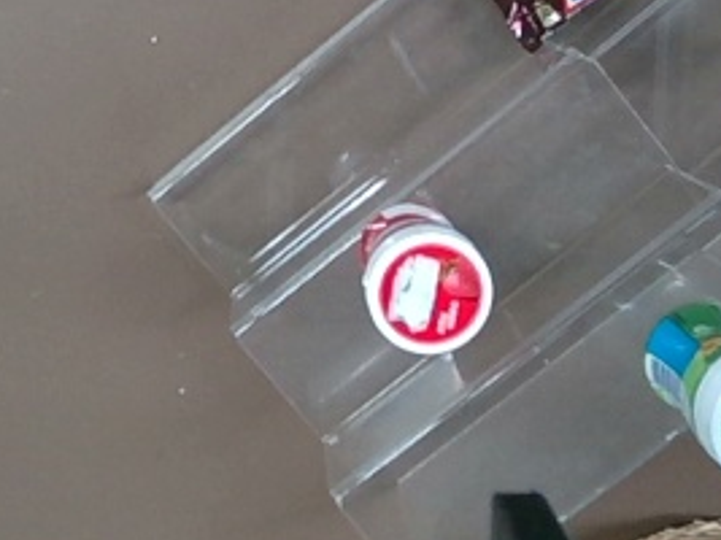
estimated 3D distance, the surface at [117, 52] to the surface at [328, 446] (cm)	25.4
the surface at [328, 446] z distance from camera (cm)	62.6
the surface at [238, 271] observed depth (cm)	61.3
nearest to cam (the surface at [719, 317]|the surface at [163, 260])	surface at [719, 317]
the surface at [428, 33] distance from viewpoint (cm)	59.1
